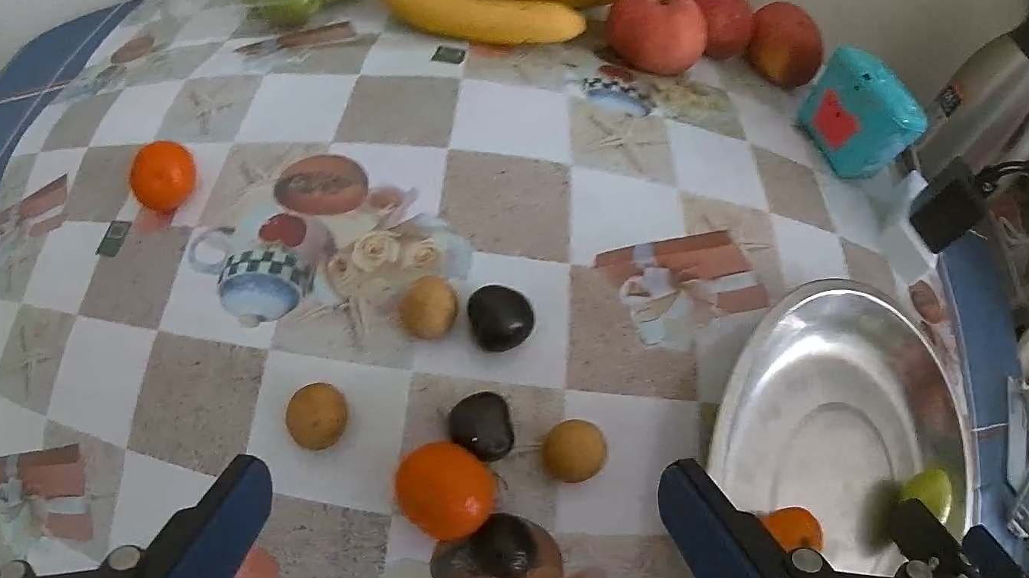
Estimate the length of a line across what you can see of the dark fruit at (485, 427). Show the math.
True size ≈ 2.6 cm
Edge pixels: (447, 436), (512, 421)
Apparent size = √((512 − 447)² + (436 − 421)²) = 67 px
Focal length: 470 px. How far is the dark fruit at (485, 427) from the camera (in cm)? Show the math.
Distance = focal length × true size ÷ apparent size = 470 × 2.6 ÷ 67 = 18.2 cm
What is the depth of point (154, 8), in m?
0.330
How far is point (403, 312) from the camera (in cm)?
19.5
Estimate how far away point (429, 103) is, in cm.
25.9
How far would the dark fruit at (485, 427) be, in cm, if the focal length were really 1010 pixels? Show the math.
Distance = focal length × true size ÷ apparent size = 1010 × 2.6 ÷ 67 = 39.2 cm
